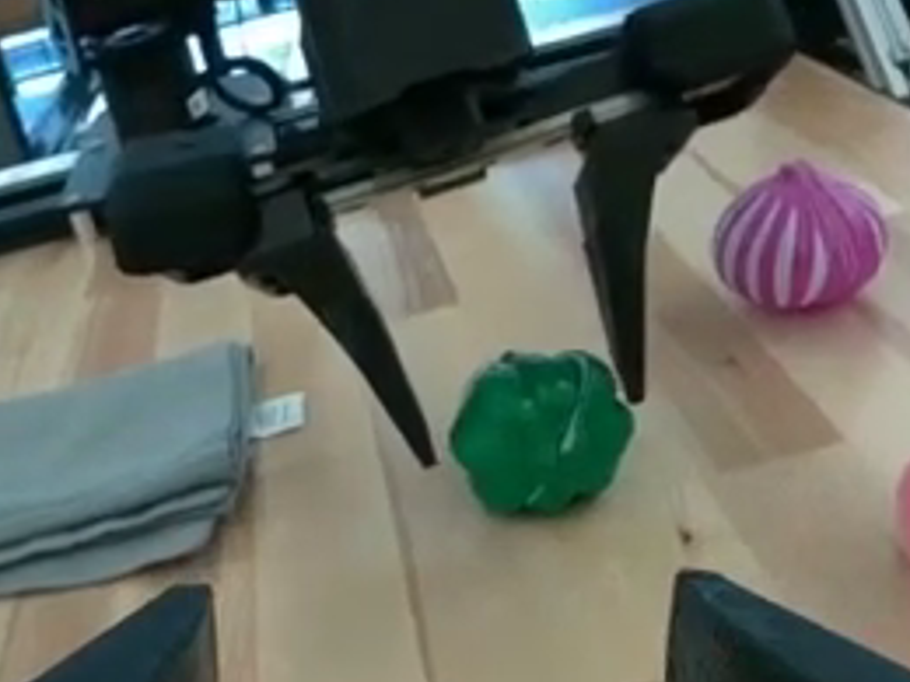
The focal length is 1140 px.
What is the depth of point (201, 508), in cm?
36.8
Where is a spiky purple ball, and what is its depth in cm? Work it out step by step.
Location: (799, 236)
Edge pixels: (752, 307), (849, 178)
Apparent size = √((849 - 752)² + (307 - 178)²) = 161 px
Real size ≈ 5.2 cm
Depth = focal length × real size / apparent size = 1140 × 5.2 / 161 = 36.8 cm
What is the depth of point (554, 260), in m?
0.486
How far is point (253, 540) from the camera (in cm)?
36.1
